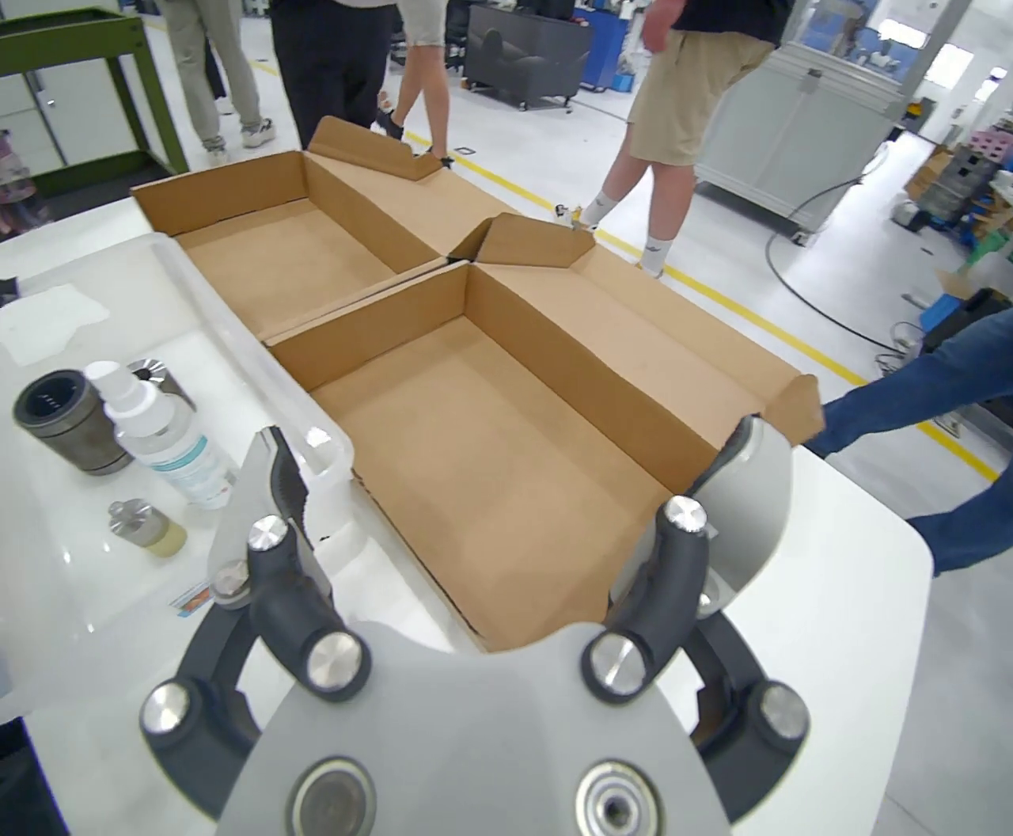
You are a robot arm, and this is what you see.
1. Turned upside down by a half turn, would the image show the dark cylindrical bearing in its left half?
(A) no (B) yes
A
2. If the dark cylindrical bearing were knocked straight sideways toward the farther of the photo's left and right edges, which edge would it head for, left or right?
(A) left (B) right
B
